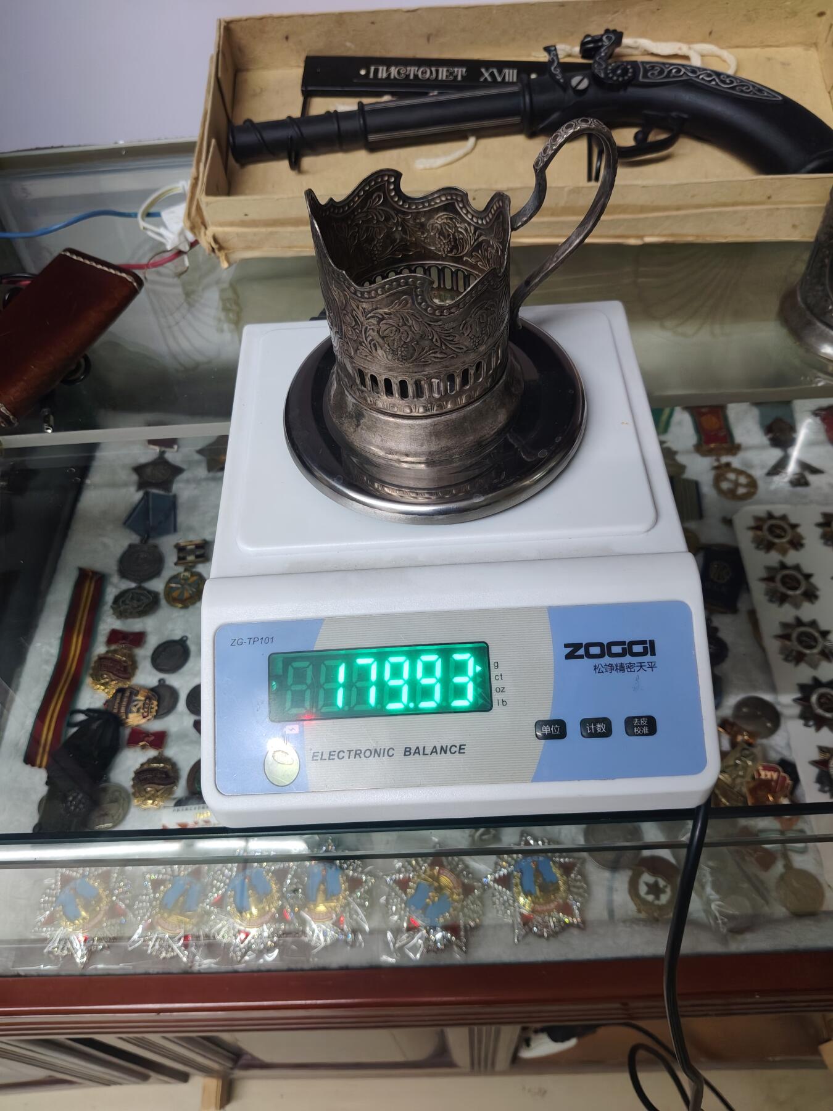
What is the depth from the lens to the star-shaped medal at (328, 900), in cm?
55.2
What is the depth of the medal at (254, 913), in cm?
55.2
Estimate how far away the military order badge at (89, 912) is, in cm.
55.7
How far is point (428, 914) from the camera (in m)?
0.51
